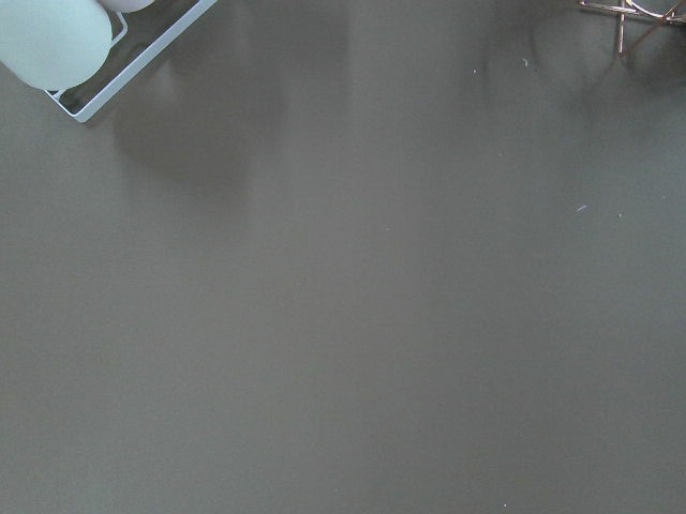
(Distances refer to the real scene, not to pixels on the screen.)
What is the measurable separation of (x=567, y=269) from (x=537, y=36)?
201mm

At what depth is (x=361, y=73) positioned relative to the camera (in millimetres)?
419

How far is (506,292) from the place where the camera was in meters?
0.402

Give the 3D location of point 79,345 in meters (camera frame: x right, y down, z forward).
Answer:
(-0.205, 0.066, 0.387)

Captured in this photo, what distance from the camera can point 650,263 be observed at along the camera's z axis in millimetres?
408

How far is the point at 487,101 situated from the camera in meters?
0.419

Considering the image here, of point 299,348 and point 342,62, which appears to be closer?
point 299,348

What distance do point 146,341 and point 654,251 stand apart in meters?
0.416

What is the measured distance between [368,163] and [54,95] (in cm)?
25.8

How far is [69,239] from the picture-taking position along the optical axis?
0.396m

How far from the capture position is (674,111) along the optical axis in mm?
424

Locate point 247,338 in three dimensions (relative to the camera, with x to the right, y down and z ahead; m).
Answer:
(-0.076, 0.062, 0.391)

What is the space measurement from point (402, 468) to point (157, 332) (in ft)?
0.714

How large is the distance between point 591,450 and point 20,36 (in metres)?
0.485

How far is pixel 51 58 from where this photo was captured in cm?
30.9

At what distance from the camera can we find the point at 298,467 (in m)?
0.382

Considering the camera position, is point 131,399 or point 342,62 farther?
point 342,62

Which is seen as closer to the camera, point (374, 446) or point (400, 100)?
point (374, 446)

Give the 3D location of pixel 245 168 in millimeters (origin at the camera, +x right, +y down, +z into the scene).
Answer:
(-79, -75, 407)

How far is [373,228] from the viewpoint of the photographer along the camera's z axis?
40.4 centimetres

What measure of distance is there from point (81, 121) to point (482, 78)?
13.12 inches
